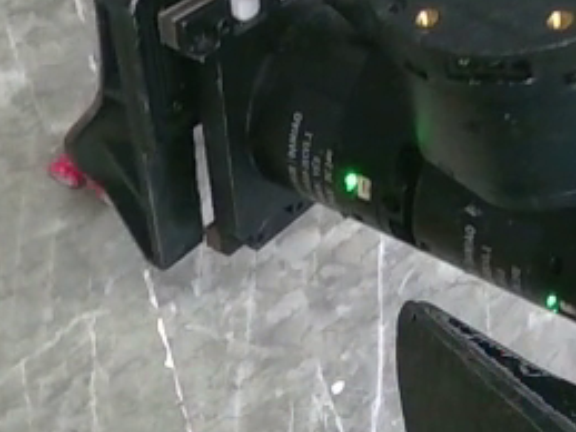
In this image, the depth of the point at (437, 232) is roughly 228mm.
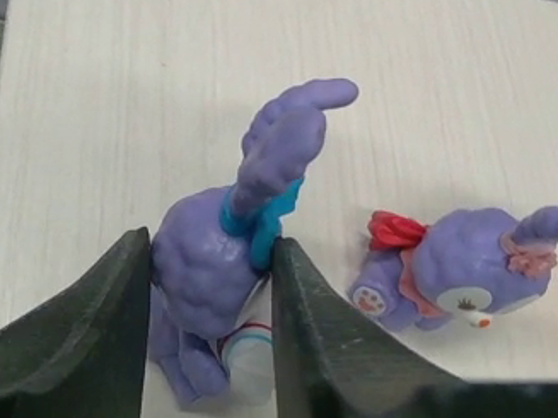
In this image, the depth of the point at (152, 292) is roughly 162mm.
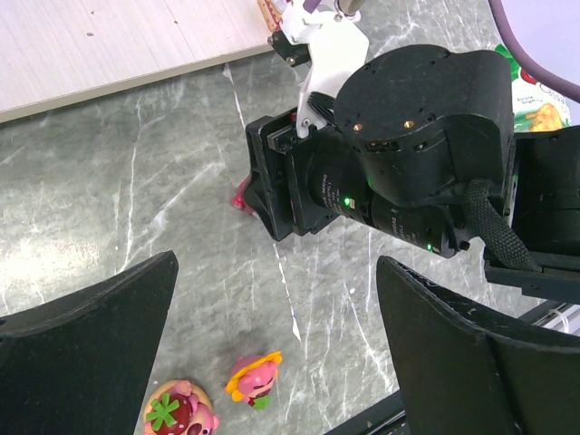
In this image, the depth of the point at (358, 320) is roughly 426mm.
